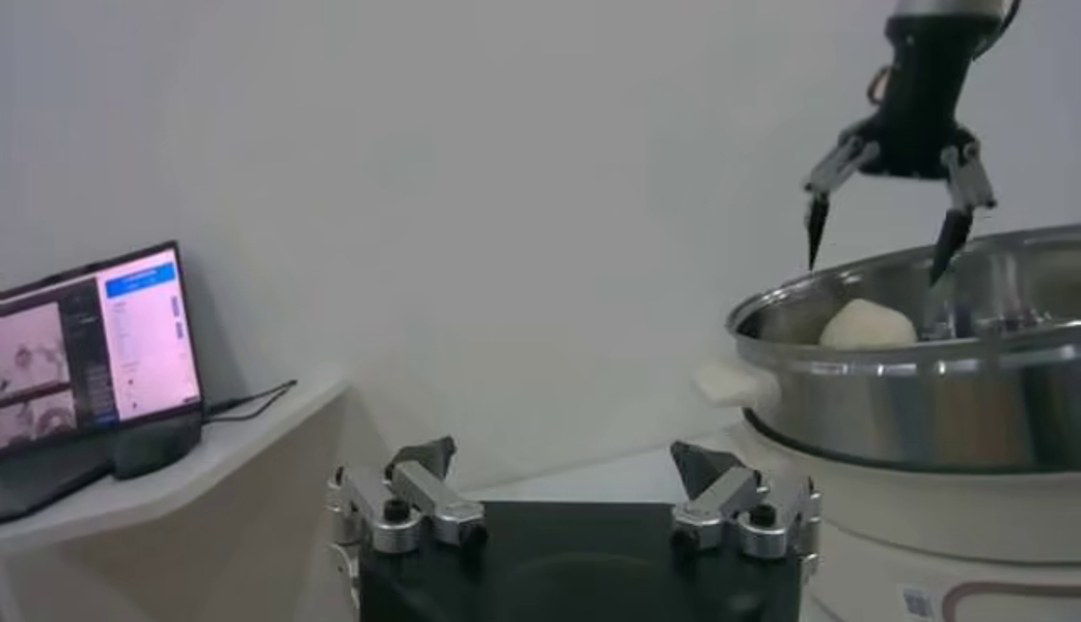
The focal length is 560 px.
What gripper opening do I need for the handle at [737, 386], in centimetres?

5.5 centimetres

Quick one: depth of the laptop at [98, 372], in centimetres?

78.6 centimetres

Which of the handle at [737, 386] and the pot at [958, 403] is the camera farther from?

The handle

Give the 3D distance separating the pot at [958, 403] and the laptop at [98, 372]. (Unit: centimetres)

98.7 centimetres

